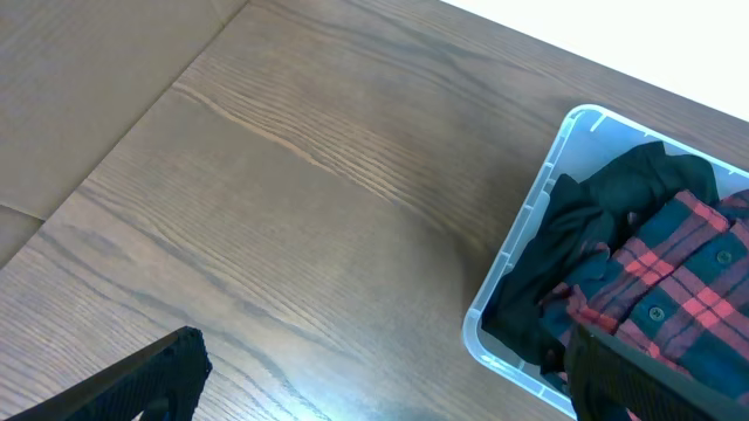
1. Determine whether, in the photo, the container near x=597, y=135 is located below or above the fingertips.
above
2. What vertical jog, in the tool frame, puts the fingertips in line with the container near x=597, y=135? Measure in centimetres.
2.9 down
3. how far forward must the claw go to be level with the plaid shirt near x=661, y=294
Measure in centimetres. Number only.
17.8
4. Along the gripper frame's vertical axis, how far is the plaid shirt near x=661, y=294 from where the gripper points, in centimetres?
12.5 down
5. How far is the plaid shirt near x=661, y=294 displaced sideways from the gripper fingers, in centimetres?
23.4 to the right
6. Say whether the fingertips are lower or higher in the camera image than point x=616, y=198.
lower
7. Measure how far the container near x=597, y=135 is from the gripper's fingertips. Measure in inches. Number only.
15.5
